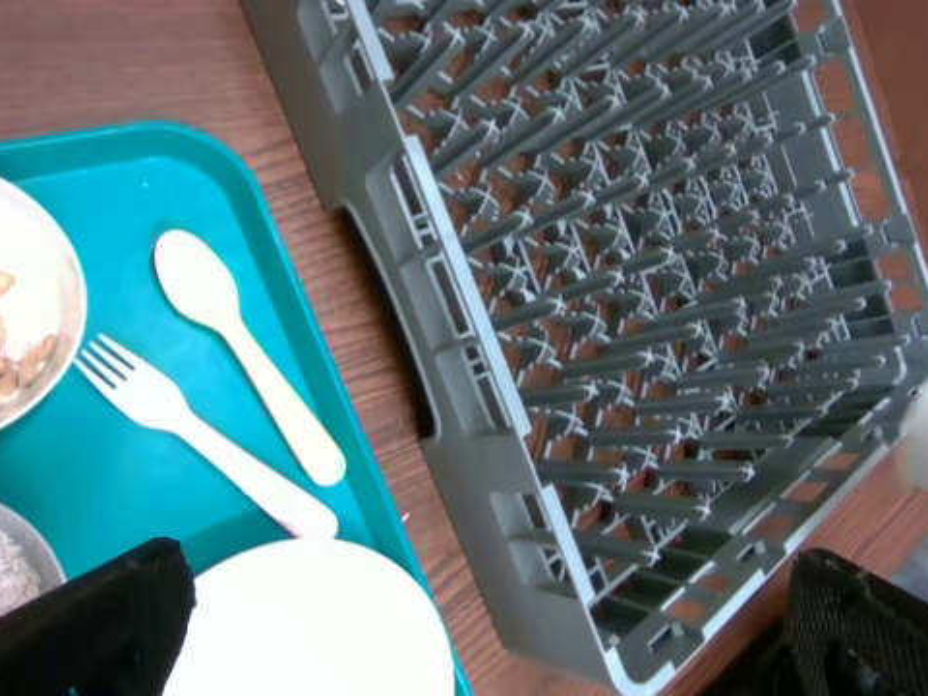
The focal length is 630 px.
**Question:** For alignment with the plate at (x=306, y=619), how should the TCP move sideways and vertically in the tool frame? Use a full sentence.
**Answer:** In the wrist camera view, aligning the jaws with the plate at (x=306, y=619) takes a move of 10.0 cm to the left and 21.0 cm down.

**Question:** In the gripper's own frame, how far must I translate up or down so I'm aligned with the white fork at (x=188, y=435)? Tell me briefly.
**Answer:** It's 10.8 cm down.

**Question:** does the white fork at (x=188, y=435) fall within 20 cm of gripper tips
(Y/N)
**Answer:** N

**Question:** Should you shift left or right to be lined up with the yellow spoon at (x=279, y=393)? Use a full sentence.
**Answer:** Relative to my fingers, the yellow spoon at (x=279, y=393) is on my left.

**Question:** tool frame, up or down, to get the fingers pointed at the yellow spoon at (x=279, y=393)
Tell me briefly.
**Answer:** It's down.

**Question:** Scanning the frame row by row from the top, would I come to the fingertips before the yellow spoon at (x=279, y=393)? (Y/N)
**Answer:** N.

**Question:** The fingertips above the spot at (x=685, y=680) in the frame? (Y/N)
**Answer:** Y.

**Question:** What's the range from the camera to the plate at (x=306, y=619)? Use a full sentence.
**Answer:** In camera coordinates, the plate at (x=306, y=619) has a depth of 34.1 cm.

